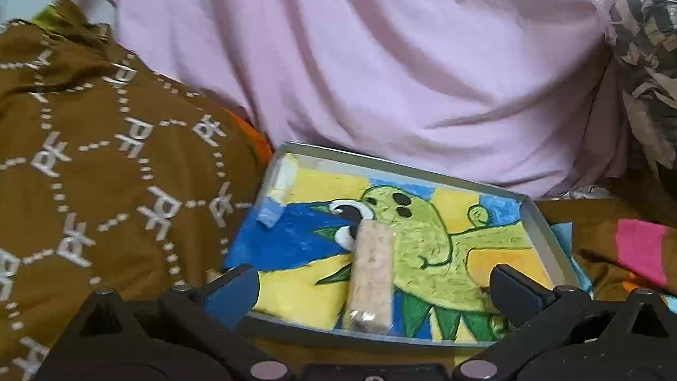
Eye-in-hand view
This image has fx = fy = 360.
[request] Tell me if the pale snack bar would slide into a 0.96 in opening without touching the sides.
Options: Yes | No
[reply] No
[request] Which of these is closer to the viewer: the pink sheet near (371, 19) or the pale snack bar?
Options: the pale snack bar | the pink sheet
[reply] the pale snack bar
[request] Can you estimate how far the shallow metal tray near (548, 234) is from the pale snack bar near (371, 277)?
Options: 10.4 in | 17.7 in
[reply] 10.4 in
